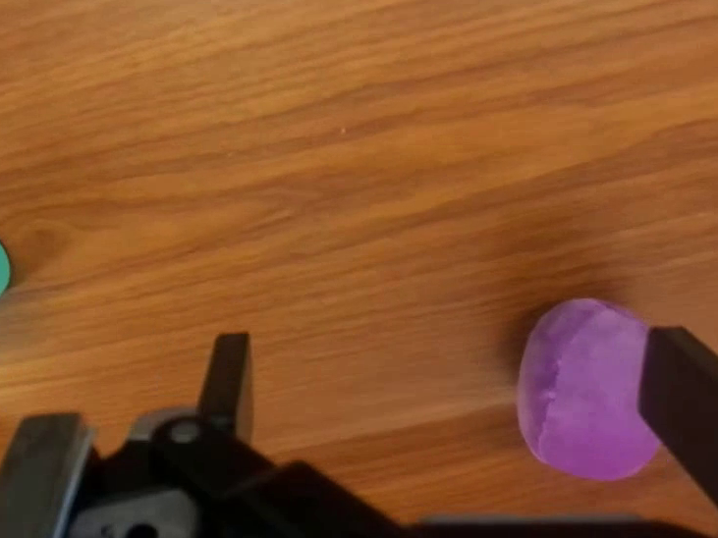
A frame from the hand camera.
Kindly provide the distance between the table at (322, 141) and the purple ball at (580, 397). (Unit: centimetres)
14.1
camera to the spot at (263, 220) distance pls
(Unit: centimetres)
30.9
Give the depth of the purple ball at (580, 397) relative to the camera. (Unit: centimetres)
26.5
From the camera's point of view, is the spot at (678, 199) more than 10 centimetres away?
Yes.
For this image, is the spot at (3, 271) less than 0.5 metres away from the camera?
Yes.
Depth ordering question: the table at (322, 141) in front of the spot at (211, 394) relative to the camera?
No.
